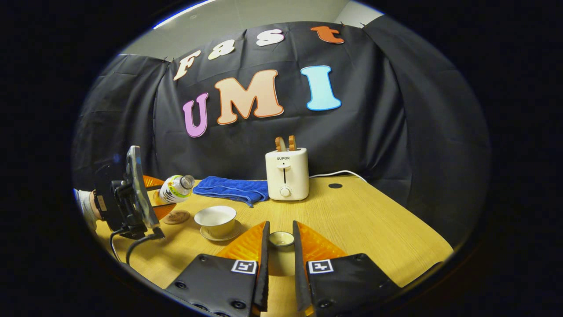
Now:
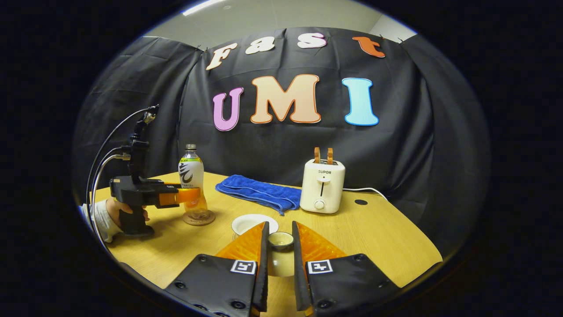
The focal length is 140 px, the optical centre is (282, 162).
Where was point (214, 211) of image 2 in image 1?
[190, 210]
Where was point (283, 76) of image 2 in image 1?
[244, 75]
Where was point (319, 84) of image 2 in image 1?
[278, 78]
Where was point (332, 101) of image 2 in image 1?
[293, 91]
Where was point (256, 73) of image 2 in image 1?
[219, 76]
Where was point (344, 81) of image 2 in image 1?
[302, 71]
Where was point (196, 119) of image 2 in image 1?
[170, 130]
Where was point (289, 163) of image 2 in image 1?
[259, 158]
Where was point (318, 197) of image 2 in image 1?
[283, 185]
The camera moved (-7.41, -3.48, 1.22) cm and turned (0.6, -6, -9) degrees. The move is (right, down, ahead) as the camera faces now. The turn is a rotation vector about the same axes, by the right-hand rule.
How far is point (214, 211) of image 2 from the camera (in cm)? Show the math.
Match in image 1: (190, 210)
Lens distortion: too large to triangulate
Estimated depth ≈ 37.1 cm
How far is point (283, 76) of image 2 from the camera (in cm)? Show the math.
Match in image 1: (244, 75)
Lens distortion: too large to triangulate
Estimated depth ≈ 67.6 cm
